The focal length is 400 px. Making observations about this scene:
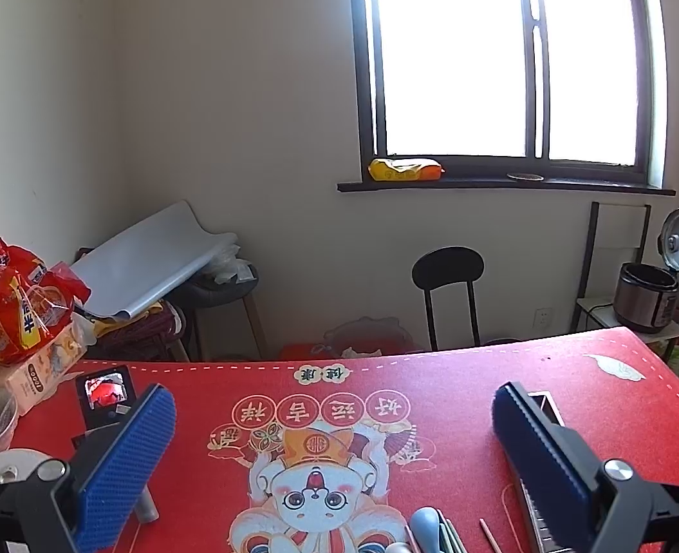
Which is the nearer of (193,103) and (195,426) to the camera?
(195,426)

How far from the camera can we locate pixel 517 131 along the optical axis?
1412mm

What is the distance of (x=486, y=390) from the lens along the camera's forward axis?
64.0cm

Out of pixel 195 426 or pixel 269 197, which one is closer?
pixel 195 426

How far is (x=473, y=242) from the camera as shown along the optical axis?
1434 millimetres

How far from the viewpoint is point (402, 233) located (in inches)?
55.69

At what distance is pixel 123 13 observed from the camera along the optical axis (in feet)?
3.491

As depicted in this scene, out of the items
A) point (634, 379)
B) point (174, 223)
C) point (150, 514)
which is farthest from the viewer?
point (174, 223)

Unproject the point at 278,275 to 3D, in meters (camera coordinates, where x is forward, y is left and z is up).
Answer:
(1.450, 0.225, 0.004)

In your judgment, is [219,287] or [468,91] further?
[468,91]

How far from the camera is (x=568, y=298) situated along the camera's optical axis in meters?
1.553

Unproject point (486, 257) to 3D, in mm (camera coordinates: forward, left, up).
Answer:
(1461, -567, 74)

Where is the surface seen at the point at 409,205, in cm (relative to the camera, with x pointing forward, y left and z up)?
(137.8, -24.6, 25.0)

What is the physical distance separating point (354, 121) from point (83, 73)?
3.079 ft

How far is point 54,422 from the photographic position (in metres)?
0.558

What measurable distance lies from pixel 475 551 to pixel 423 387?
32.7cm

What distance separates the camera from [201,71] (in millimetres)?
1186

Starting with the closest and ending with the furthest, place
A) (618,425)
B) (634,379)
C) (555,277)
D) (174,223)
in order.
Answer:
(618,425), (634,379), (174,223), (555,277)

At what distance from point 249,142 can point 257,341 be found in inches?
28.46

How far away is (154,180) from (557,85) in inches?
64.66

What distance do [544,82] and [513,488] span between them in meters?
1.489

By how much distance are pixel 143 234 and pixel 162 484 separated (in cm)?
88.0

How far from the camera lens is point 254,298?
1.472 m
